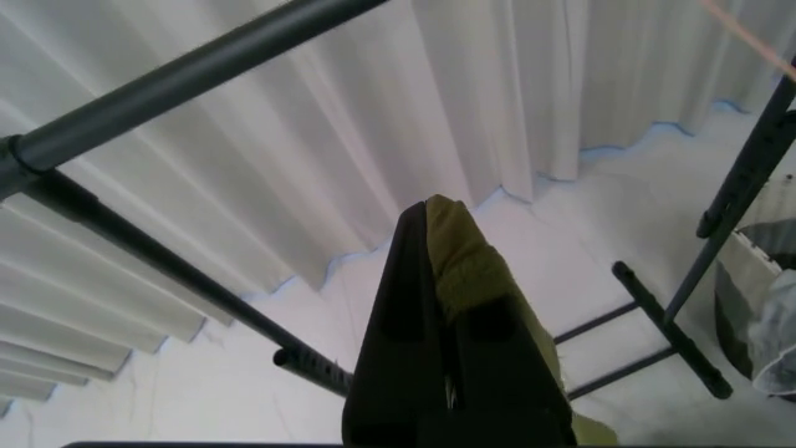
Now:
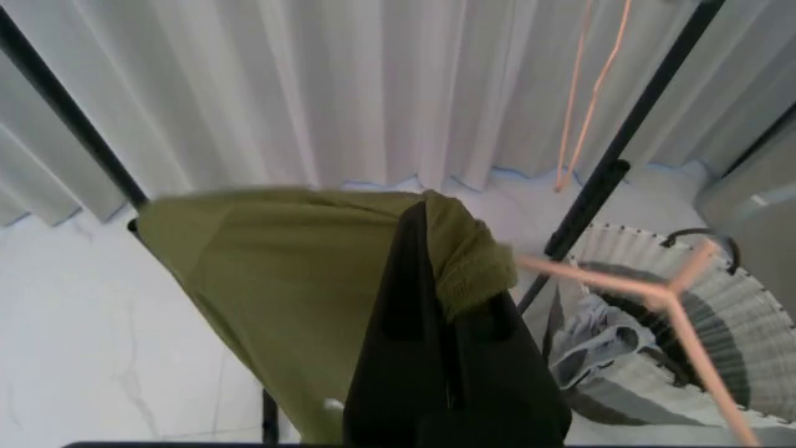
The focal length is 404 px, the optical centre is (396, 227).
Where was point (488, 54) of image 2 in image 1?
[545, 41]
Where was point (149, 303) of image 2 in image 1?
[290, 391]
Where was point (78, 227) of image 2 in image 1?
[209, 335]
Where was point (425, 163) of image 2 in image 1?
[508, 171]
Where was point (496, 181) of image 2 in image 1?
[589, 164]
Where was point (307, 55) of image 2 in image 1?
[364, 113]
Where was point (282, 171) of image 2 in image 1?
[369, 226]
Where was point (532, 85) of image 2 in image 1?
[602, 52]
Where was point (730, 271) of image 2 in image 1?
out of view
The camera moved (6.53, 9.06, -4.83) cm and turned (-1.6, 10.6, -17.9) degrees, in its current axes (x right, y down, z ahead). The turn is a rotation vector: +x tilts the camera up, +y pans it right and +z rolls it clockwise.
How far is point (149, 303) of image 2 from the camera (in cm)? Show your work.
Match in image 1: (290, 391)
Lens distortion: small
Without the rotation = (290, 391) rotated by (1.6, -10.6, 17.9) degrees = (159, 336)
Shift in y = 336 - 303 = 33 px
Pixels from centre = 336 - 227 = 109 px
Depth = (focal length * move down - pixels from centre * move ahead) / shift = (404 * 9.06 - 109 * (-4.83)) / 33 = (3660.24 - (-526.47)) / 33 = 4186.71 / 33 = 126.9 cm
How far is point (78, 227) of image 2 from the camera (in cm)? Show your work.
Match in image 1: (209, 335)
Lens distortion: small
Without the rotation = (209, 335) rotated by (1.6, -10.6, 17.9) degrees = (84, 253)
Shift in y = 253 - 227 = 26 px
Pixels from centre = 253 - 227 = 26 px
Depth = (focal length * move down - pixels from centre * move ahead) / shift = (404 * 9.06 - 26 * (-4.83)) / 26 = (3660.24 - (-125.58)) / 26 = 3785.82 / 26 = 145.6 cm
